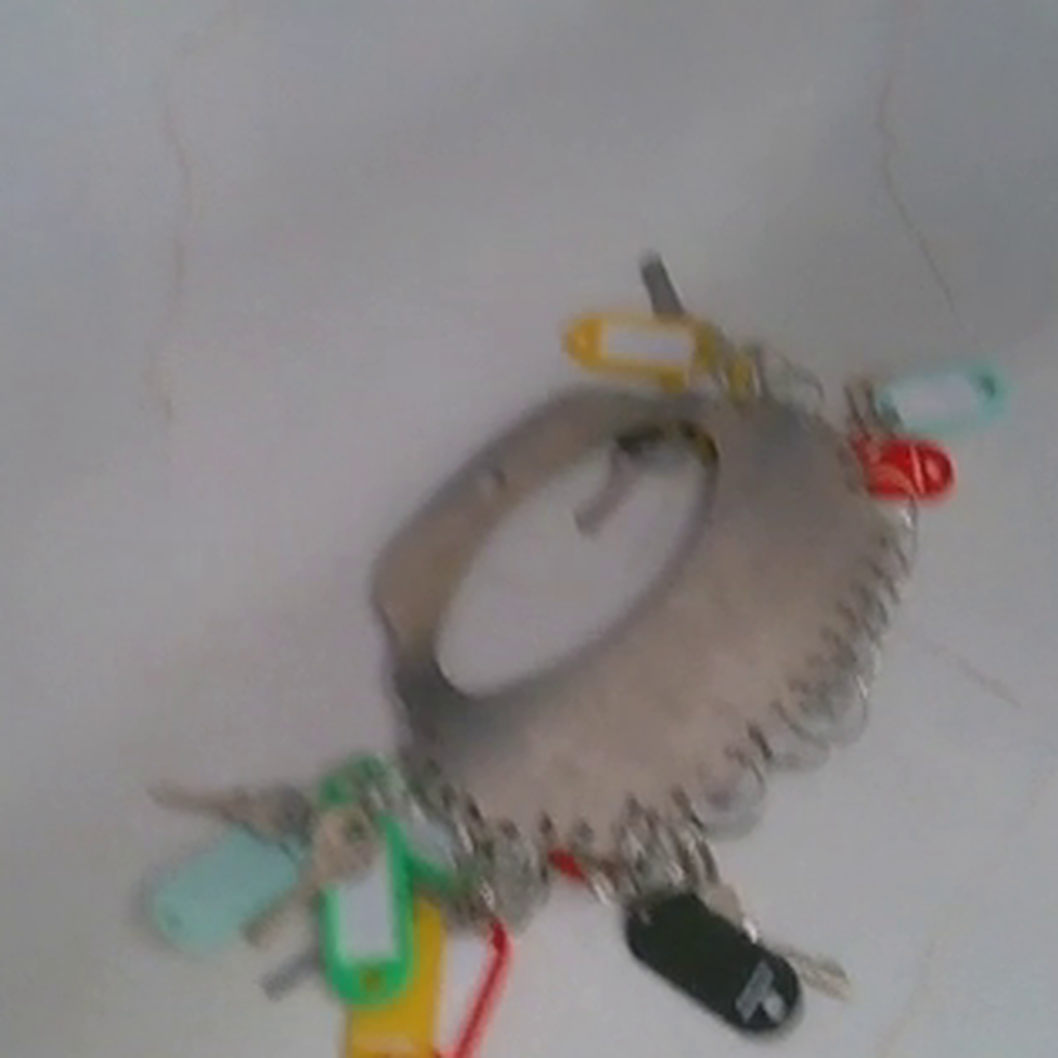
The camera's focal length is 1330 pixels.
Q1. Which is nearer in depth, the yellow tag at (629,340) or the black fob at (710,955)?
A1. From the camera's viewpoint, the closer of the yellow tag at (629,340) and the black fob at (710,955) is the black fob.

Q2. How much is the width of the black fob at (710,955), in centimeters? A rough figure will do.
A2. The real width of the black fob at (710,955) is roughly 2 centimeters.

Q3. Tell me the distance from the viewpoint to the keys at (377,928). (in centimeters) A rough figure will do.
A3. Judging by eye, the keys at (377,928) are 33 centimeters from the camera.

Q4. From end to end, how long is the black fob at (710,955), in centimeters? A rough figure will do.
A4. Measured along its longest side, the black fob at (710,955) is about 5 centimeters.

